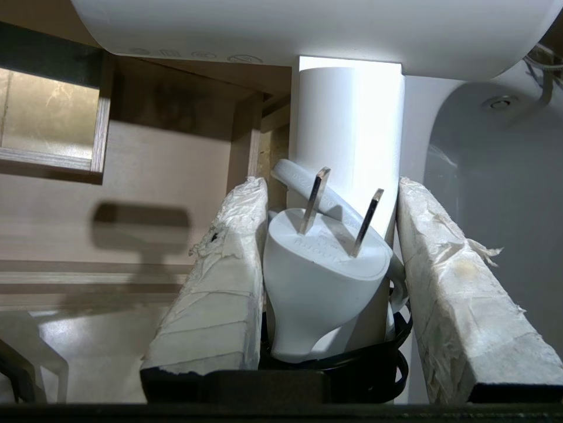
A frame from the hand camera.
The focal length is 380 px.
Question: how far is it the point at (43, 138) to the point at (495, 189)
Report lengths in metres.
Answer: 1.111

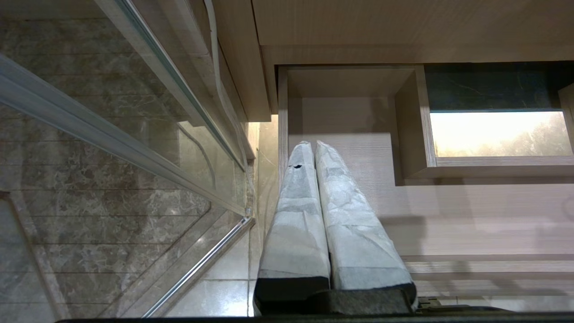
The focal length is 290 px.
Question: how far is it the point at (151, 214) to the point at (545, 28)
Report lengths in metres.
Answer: 0.913

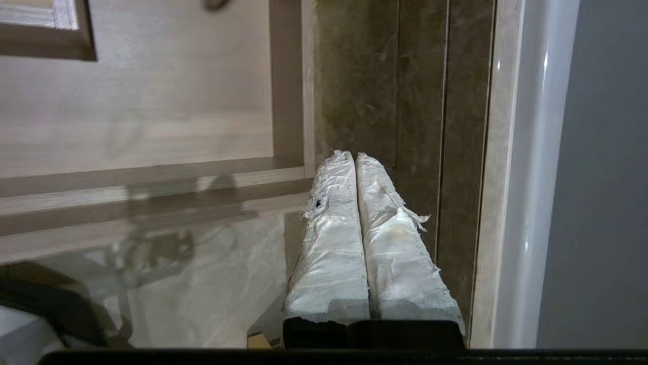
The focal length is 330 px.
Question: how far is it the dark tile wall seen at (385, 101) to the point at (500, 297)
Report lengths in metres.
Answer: 0.310

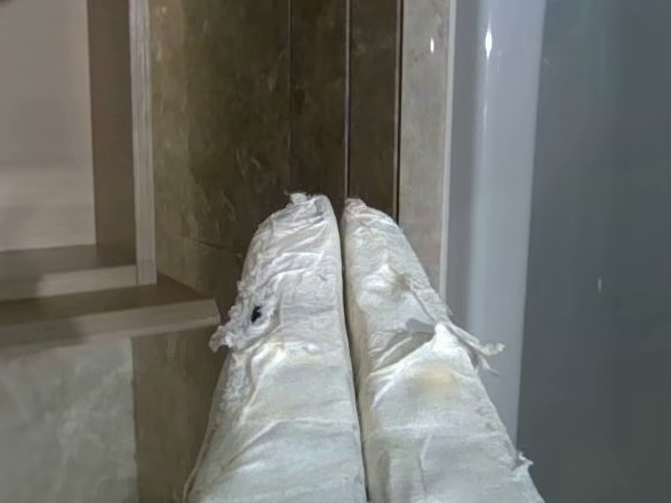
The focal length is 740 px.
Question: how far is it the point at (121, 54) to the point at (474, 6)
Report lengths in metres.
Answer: 0.297

